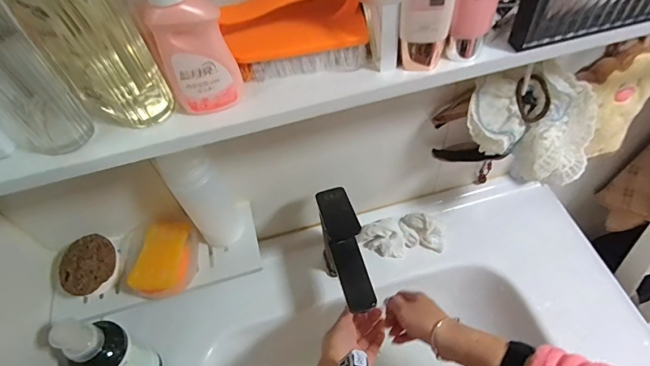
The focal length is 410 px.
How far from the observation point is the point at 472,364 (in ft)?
1.451

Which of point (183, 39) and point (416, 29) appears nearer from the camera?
point (183, 39)

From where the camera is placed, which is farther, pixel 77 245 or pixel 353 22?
pixel 77 245

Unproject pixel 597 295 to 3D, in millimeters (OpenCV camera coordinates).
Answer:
(423, 175, 620)

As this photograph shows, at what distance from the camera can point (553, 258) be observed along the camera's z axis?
0.667 m

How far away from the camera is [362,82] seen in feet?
1.234

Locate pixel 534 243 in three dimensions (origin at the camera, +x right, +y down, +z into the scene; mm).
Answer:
(358, 104, 687)

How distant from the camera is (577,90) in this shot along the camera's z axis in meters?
0.523

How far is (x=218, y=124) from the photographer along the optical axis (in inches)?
14.31

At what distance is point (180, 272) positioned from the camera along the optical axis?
20.64 inches

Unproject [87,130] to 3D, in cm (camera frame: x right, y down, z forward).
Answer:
(-19.8, -4.3, 35.0)

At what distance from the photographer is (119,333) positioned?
0.519 meters

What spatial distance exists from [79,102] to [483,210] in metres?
0.631

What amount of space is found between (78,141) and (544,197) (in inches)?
27.37

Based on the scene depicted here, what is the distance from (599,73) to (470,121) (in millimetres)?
201

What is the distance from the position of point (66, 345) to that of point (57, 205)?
0.611ft

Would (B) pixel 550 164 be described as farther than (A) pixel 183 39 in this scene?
Yes

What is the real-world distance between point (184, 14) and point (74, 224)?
0.406m

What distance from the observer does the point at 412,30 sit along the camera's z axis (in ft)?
1.108

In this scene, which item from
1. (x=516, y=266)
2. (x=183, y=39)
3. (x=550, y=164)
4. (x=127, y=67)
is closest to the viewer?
(x=183, y=39)

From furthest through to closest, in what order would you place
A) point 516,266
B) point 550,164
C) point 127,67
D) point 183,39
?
point 516,266
point 550,164
point 127,67
point 183,39

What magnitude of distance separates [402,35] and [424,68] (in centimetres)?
4.1

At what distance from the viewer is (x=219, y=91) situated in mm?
343
